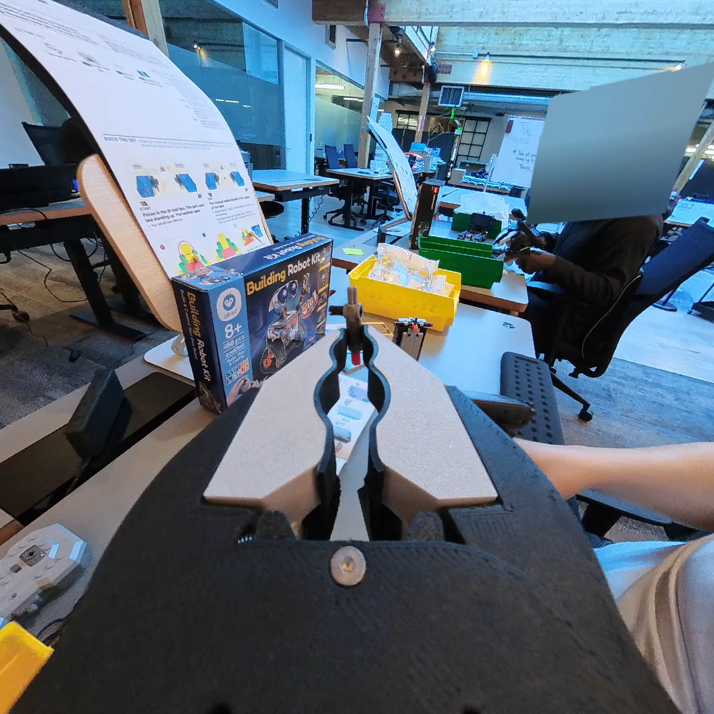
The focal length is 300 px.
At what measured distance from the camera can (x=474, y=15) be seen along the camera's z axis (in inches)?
175.19

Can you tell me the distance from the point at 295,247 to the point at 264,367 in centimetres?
21.6

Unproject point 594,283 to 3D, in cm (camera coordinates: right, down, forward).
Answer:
(88.0, -27.2, 111.0)

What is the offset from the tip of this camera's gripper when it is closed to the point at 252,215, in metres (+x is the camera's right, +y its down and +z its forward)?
(-0.209, -0.268, 0.447)

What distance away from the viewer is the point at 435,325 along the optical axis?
788 millimetres

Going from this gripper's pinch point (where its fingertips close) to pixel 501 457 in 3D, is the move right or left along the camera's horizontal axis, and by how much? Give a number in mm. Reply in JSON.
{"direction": "right", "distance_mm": 36}

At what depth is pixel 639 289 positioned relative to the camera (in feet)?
3.92

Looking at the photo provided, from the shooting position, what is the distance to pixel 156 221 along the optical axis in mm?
408

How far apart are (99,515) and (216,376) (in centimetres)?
20.0

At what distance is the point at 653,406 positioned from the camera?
177.8 cm

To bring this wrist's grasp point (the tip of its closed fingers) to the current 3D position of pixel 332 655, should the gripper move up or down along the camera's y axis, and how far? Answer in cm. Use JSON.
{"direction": "down", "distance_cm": 5.5}

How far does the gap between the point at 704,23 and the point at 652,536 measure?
20.950 feet

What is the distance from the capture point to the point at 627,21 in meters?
3.95

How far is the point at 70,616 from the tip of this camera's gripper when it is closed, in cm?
37.6

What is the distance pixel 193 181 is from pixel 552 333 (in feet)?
4.53

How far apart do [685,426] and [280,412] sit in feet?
8.05

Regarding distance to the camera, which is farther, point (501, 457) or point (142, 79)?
point (142, 79)

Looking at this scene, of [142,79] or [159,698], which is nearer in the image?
[159,698]

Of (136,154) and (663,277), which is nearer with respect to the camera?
(136,154)

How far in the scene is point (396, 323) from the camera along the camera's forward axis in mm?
574

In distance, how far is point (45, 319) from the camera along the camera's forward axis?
6.178 feet

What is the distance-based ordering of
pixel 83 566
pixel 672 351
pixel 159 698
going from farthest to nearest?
pixel 672 351 > pixel 83 566 > pixel 159 698

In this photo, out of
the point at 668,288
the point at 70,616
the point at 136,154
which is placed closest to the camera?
the point at 70,616

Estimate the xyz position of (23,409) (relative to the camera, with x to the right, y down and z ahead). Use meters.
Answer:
(-1.466, 0.230, 1.316)

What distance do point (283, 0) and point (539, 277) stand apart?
6649mm

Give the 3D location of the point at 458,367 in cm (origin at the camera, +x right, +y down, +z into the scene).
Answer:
(22.8, 2.5, 67.0)

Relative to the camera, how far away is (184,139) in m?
0.46
